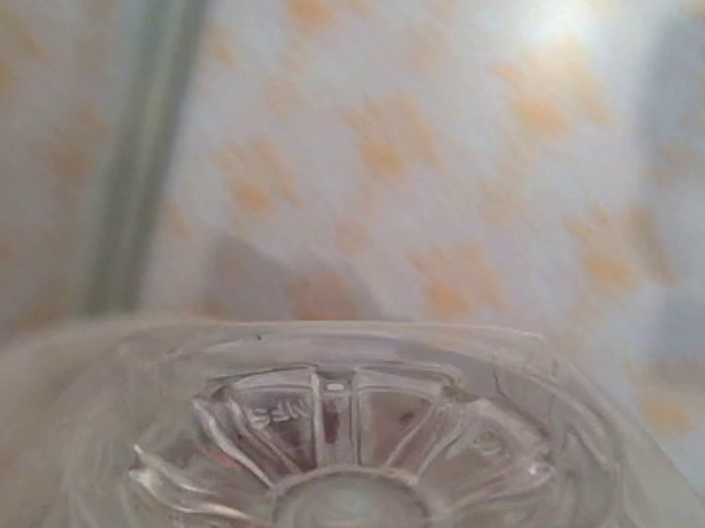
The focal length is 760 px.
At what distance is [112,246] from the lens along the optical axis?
0.512 metres

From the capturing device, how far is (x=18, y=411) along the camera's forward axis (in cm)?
36.8

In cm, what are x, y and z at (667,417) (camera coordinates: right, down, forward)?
(18.4, 9.0, 43.6)

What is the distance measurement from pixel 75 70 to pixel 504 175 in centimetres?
24.4

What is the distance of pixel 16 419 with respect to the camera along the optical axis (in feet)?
1.213

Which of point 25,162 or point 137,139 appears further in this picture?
point 137,139

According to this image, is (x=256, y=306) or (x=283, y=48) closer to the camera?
(x=283, y=48)

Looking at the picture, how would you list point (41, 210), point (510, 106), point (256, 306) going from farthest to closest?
point (256, 306), point (41, 210), point (510, 106)

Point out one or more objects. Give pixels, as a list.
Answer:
- clear bottle [350, 496]

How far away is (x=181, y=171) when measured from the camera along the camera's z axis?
19.84 inches

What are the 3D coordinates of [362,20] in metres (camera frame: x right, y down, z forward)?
(0.005, -0.134, 0.430)

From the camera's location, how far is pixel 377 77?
0.436 meters

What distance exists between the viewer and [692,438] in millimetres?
435

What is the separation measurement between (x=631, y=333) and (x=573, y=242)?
0.203 ft

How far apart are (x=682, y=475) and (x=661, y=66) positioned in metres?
0.235

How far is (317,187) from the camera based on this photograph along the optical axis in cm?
47.2

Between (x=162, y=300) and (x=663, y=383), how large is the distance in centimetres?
34.1

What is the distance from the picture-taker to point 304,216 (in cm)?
48.2
